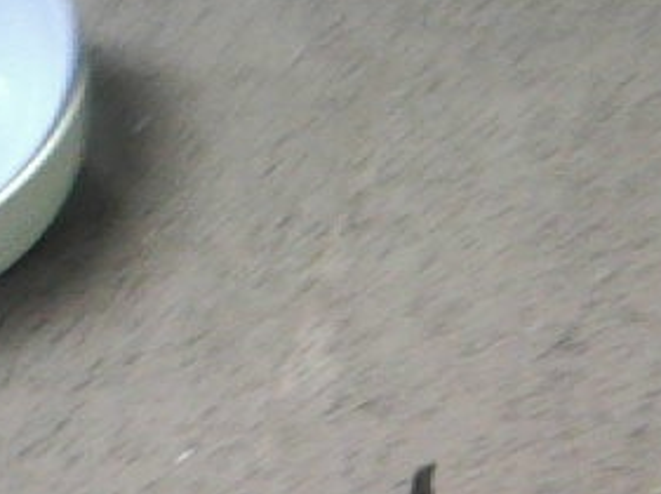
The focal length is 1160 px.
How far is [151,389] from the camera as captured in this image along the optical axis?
352mm

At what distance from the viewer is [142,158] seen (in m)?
0.408

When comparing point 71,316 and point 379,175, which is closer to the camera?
point 71,316

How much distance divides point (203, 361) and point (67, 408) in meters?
0.043

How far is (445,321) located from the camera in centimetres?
35.8

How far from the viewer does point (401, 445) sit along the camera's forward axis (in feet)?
1.093

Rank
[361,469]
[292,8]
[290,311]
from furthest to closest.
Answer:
1. [292,8]
2. [290,311]
3. [361,469]

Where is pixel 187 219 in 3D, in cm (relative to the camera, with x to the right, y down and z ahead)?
(-4.8, -0.9, 39.0)

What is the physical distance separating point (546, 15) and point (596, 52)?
0.086ft

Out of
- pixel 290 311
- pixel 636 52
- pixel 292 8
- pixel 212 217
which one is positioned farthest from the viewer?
pixel 292 8

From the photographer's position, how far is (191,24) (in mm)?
448

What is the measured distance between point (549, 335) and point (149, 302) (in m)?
0.127

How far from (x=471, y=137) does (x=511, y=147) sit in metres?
0.014

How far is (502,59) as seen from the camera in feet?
1.391

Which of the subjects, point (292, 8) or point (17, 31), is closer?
point (17, 31)

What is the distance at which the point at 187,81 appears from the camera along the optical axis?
1.410 feet

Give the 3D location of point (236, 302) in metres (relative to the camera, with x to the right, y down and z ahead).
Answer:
(-0.030, 0.018, 0.369)

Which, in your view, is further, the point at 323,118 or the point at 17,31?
the point at 323,118

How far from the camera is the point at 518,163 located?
0.394 metres

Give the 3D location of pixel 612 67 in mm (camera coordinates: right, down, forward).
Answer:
(102, -65, 418)

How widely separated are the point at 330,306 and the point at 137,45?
0.142m

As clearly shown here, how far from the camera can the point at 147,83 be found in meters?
0.431

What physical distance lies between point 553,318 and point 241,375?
98mm
